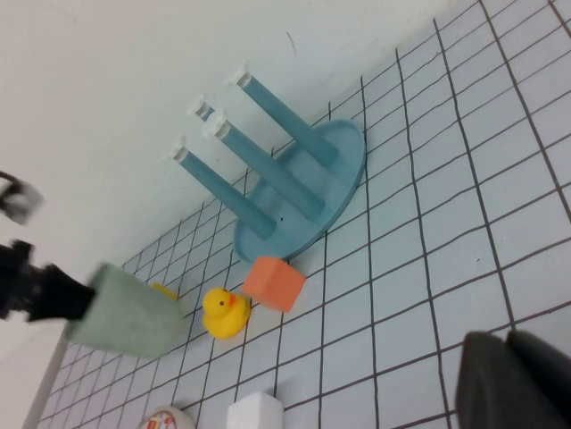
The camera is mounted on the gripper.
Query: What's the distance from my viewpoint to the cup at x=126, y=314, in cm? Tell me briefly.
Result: Seen from the camera, the cup at x=126, y=314 lies at a depth of 44.8 cm.
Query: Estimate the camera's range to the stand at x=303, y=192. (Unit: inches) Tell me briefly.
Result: Measured from the camera, the stand at x=303, y=192 is 18.1 in away.
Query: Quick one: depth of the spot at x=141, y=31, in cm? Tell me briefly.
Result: In this image, the depth of the spot at x=141, y=31 is roughly 53.4 cm.
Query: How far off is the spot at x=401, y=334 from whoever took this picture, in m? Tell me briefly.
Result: From the lens, the spot at x=401, y=334 is about 0.331 m away.
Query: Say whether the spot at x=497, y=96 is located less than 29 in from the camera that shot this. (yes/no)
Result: Yes
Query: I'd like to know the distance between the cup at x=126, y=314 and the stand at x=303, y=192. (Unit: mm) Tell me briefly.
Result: Straight-line distance, the cup at x=126, y=314 to the stand at x=303, y=192: 179 mm.
